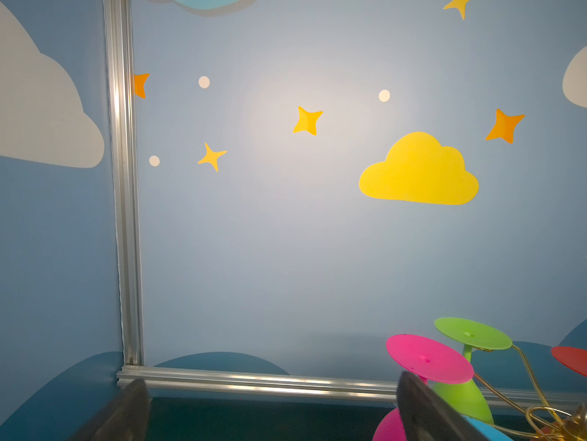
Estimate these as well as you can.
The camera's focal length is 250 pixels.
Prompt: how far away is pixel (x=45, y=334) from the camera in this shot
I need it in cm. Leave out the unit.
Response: 31.3

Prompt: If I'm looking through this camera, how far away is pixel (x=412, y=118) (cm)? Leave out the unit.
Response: 53.2

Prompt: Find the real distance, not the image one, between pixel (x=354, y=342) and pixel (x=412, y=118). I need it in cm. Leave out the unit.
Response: 46.4

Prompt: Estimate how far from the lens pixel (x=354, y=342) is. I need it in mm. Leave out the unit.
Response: 579

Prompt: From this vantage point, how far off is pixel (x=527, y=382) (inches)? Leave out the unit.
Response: 25.4

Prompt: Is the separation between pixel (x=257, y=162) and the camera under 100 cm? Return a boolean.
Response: True

